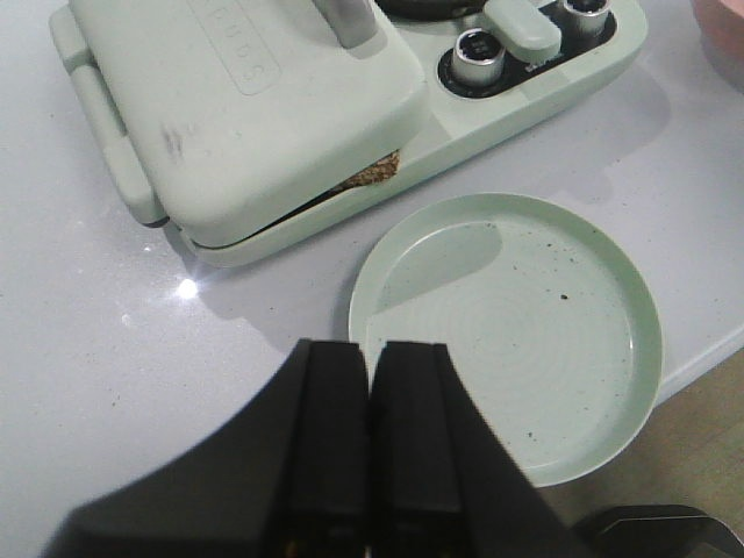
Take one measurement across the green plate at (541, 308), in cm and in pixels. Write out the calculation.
Real span ≈ 18.4 cm
Opposite edges: (388, 233), (648, 413)
Span in the image = √((648 − 388)² + (413 − 233)²) = 316 px
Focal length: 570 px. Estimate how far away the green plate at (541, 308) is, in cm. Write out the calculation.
Distance from the camera = focal length × real span ÷ span in the image = 570 × 18.4 ÷ 316 = 33.2 cm
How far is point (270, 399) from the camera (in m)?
0.09
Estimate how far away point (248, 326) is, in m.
0.37
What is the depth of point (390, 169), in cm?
33.9
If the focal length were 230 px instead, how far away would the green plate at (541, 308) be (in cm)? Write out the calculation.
Distance from the camera = focal length × real span ÷ span in the image = 230 × 18.4 ÷ 316 = 13.4 cm
